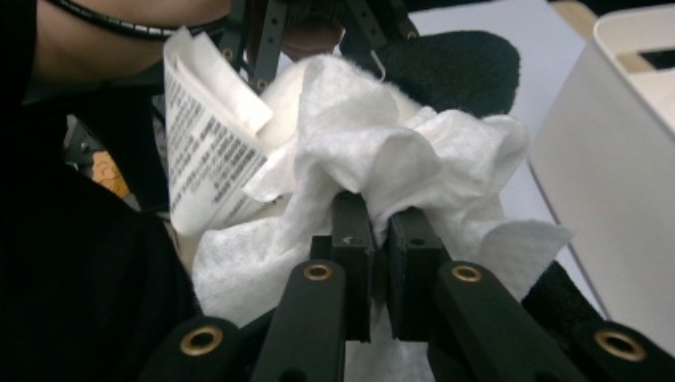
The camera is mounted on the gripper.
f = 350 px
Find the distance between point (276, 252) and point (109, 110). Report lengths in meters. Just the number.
0.469
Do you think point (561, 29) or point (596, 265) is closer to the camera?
point (596, 265)
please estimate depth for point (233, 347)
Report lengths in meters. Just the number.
0.055
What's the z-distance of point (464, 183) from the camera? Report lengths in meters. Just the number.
0.098
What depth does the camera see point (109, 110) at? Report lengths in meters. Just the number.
0.457
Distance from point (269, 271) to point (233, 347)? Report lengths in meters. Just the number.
0.048
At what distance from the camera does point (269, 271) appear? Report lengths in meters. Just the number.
0.102
